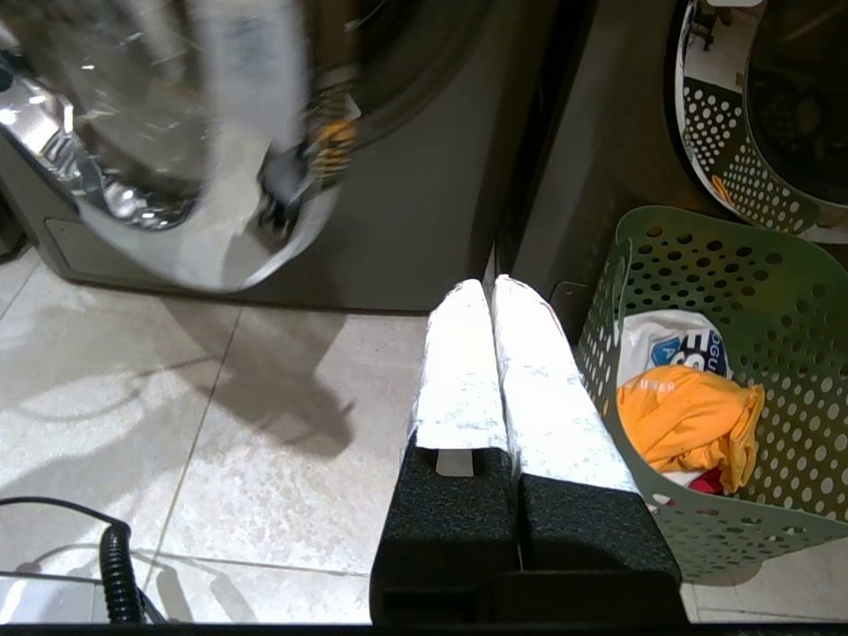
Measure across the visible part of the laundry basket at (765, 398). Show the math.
True size ≈ 38.1 cm
Edges: (712, 219), (810, 546)
Size in the image = √((810 - 712)² + (546 - 219)²) = 341 px
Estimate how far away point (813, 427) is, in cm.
67.1
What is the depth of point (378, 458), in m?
0.784
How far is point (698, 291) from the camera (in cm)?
78.8
